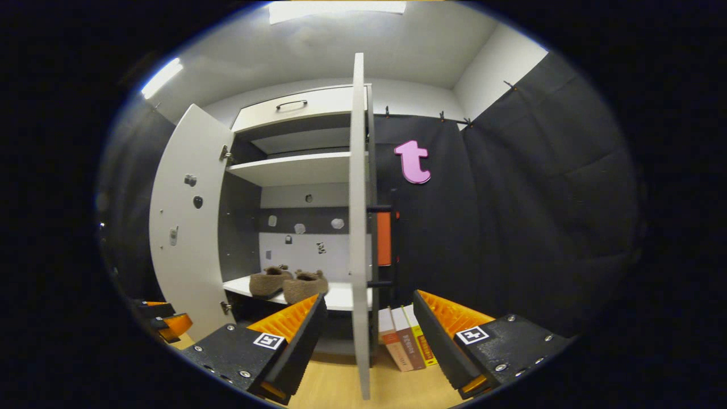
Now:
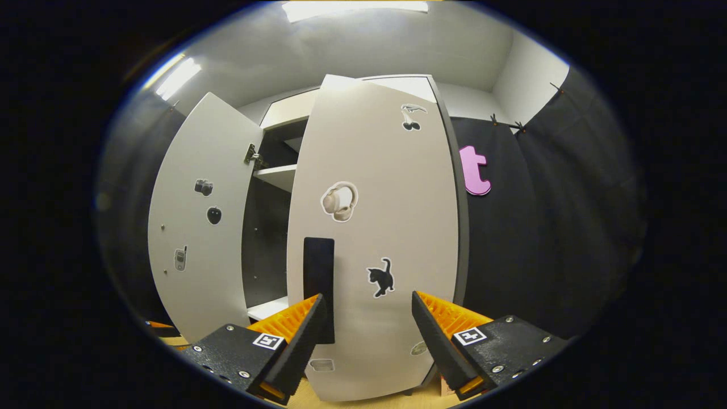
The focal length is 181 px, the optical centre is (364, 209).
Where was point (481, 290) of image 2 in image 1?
[421, 269]
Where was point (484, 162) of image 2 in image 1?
[425, 155]
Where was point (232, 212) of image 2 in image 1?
[211, 199]
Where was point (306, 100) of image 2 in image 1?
[268, 108]
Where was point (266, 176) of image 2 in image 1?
[235, 170]
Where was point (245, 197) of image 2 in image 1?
[220, 188]
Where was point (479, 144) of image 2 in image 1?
[423, 139]
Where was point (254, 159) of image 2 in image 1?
[227, 157]
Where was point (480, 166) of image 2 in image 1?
[421, 158]
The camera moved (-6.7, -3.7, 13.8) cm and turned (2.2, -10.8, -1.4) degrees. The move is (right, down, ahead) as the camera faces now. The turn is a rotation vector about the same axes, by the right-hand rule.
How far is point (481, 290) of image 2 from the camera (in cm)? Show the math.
Same point in image 1: (421, 269)
Lens distortion: too large to triangulate
Depth by eye ~ 56.1 cm
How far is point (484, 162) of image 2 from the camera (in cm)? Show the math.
Same point in image 1: (425, 155)
Lens distortion: too large to triangulate
Depth by eye ~ 70.4 cm
